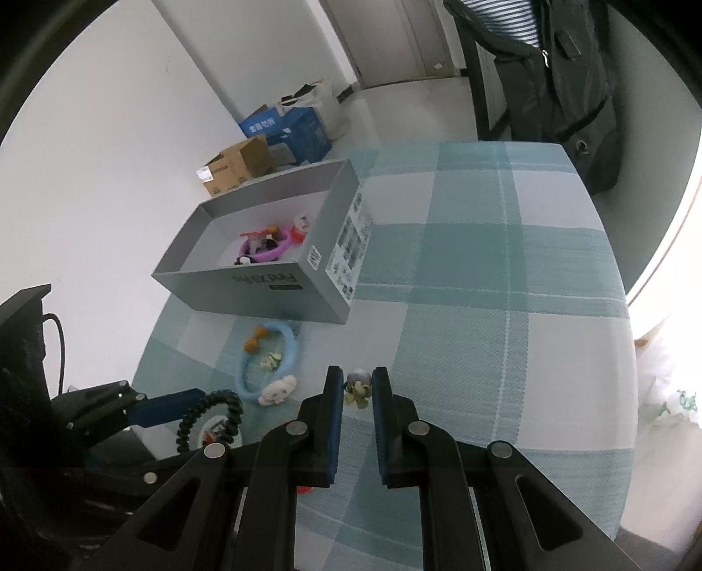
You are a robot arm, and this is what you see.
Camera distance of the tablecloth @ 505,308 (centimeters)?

14.0 centimeters.

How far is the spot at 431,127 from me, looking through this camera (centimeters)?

109.3 centimeters.

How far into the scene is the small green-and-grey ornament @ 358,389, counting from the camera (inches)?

4.9 inches.

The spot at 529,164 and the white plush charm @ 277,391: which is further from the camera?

The spot at 529,164.

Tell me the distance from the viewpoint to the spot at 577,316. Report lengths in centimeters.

11.7 centimeters.

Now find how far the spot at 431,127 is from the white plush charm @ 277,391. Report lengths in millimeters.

1379 millimeters.

